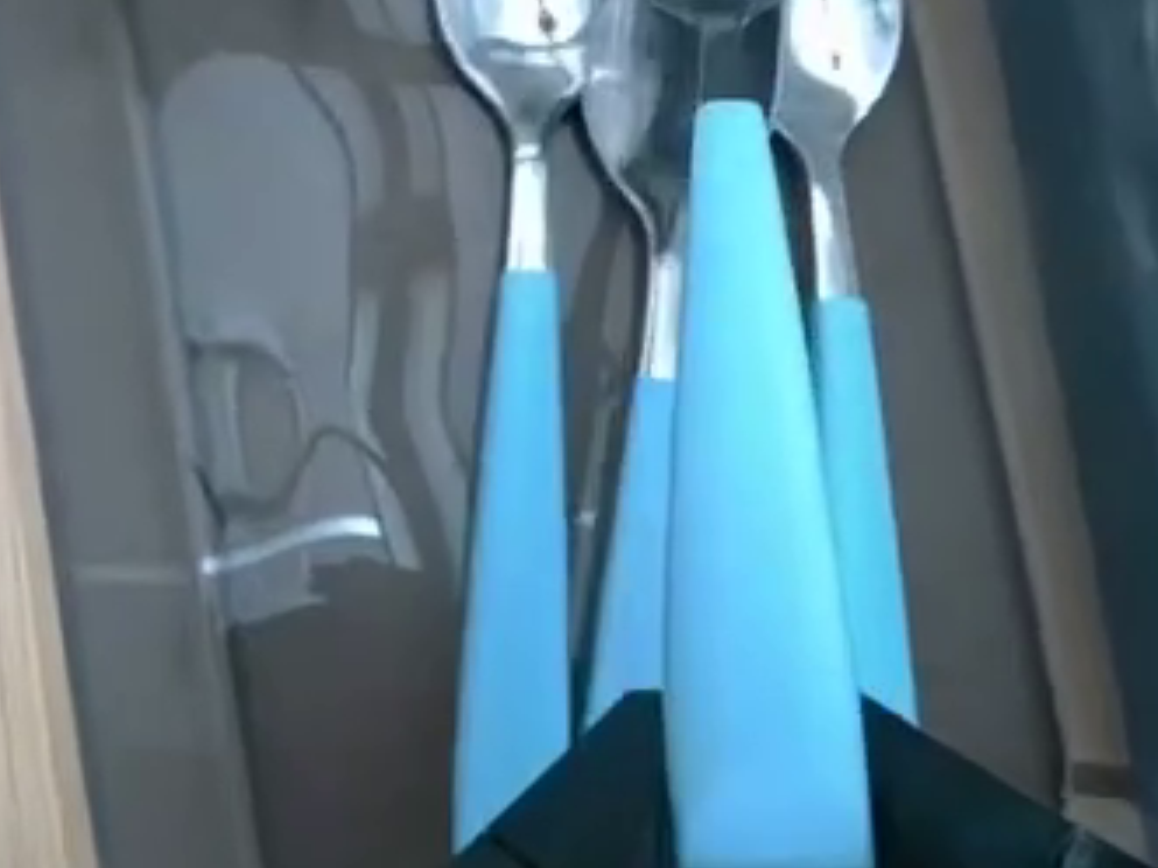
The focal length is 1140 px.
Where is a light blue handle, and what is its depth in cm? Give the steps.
Pixel: (526, 533)
Edge pixels: (469, 560), (563, 563)
Apparent size = √((563 − 469)² + (563 − 560)²) = 94 px
Actual size ≈ 1.2 cm
Distance = focal length × actual size ÷ apparent size = 1140 × 1.2 ÷ 94 = 14.6 cm
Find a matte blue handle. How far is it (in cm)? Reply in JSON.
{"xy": [851, 411], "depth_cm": 15.5}
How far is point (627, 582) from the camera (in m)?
0.150
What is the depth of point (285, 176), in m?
0.158
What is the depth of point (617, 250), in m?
0.165
